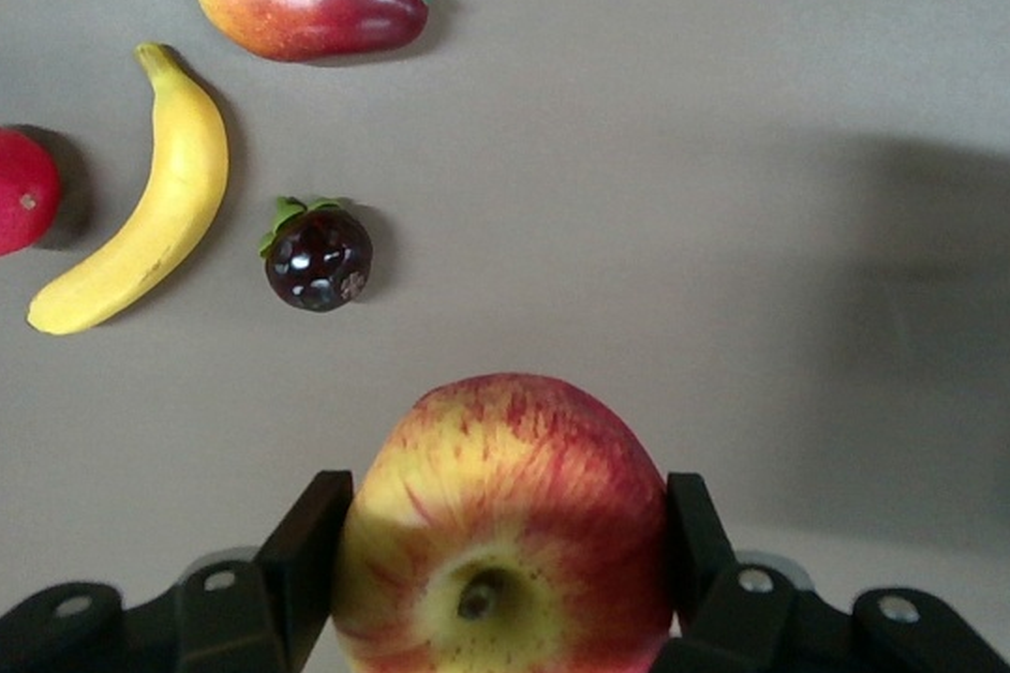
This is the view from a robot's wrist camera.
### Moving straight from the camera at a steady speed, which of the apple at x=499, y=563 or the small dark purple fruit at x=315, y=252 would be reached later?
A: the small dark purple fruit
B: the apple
A

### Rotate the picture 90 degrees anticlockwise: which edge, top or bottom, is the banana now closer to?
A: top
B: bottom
B

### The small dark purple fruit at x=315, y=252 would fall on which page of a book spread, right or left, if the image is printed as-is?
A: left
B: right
A

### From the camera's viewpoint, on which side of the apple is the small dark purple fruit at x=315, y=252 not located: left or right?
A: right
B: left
A

